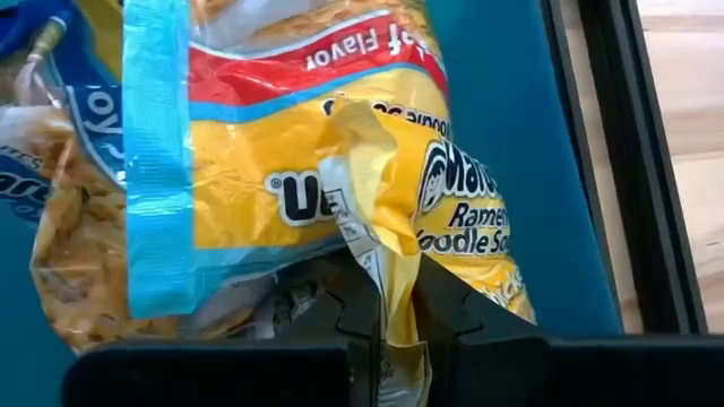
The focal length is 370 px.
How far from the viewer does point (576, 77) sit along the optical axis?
8.51 inches

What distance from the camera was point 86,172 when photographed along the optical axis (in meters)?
0.093

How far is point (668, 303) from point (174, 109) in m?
0.245

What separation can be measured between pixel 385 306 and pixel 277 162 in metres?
0.042

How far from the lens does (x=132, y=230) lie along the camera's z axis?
0.076 meters

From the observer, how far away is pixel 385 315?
0.078 m

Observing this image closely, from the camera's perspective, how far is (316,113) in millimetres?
94

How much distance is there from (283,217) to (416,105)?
4.8 cm

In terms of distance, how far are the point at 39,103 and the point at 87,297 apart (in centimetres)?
5.0

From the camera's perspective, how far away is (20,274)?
0.141 m

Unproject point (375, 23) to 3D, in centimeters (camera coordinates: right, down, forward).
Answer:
(0.4, -5.1, 10.5)

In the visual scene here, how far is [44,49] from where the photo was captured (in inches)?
3.70

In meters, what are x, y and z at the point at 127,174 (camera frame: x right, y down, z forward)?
(-0.049, -0.006, 0.077)

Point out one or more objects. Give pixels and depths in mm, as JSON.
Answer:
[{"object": "yellow ramen noodle packet", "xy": [318, 170], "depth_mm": 91}]

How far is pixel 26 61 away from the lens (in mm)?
94

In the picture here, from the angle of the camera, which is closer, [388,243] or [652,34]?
[388,243]

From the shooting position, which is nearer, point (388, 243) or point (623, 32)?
point (388, 243)

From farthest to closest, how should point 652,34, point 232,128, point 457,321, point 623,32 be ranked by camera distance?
point 652,34
point 623,32
point 232,128
point 457,321
